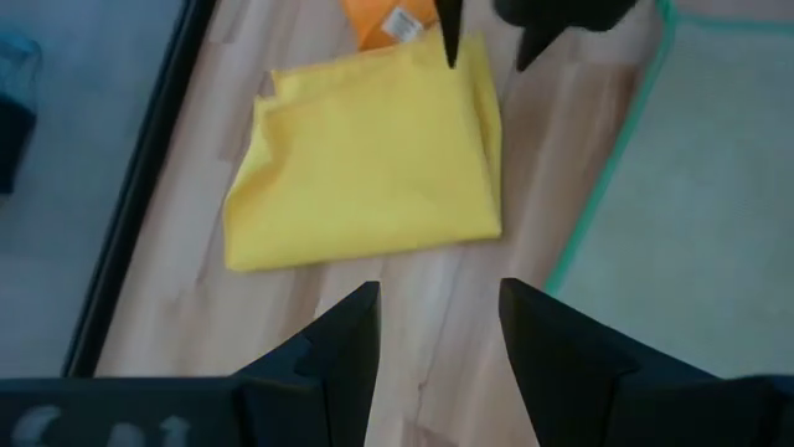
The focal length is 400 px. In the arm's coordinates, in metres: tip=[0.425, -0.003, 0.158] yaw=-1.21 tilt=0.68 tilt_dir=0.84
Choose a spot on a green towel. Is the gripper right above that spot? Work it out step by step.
Green towel: pixel (695, 186)
Going straight down, the gripper lands at: (508, 314)
Gap right in the picture ~ 0.111 m
Gap up in the picture ~ 0.069 m
Picture right, in the arm's axes = (cos(yaw), sin(yaw)) = (cos(-1.21), sin(-1.21)) = (0.353, -0.936)
Picture up, in the arm's axes = (-sin(yaw), cos(yaw)) = (0.936, 0.353)
Move = gap right * picture right + gap up * picture up = 0.111 * (0.353, -0.936) + 0.069 * (0.936, 0.353) = (0.104, -0.080) m
Target = tip + move = (0.425, -0.003) + (0.104, -0.080) = (0.529, -0.083) m
Length of the move = sqrt(0.104**2 + (-0.080)**2) = 0.131 m
Lined up (within 0.02 m)? 0.131 >= 0.02, so no
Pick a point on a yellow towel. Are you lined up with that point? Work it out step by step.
Yellow towel: pixel (371, 162)
Going straight down, the gripper lands at: (508, 314)
Gap right in the picture ~ -0.095 m
Gap up in the picture ~ 0.117 m
Picture right, in the arm's axes = (cos(yaw), sin(yaw)) = (cos(-1.21), sin(-1.21)) = (0.353, -0.936)
Picture up, in the arm's axes = (-sin(yaw), cos(yaw)) = (0.936, 0.353)
Move = gap right * picture right + gap up * picture up = -0.095 * (0.353, -0.936) + 0.117 * (0.936, 0.353) = (0.076, 0.130) m
Target = tip + move = (0.425, -0.003) + (0.076, 0.130) = (0.501, 0.127) m
Length of the move = sqrt(0.076**2 + 0.130**2) = 0.151 m
Lined up (within 0.02 m)? 0.151 >= 0.02, so no
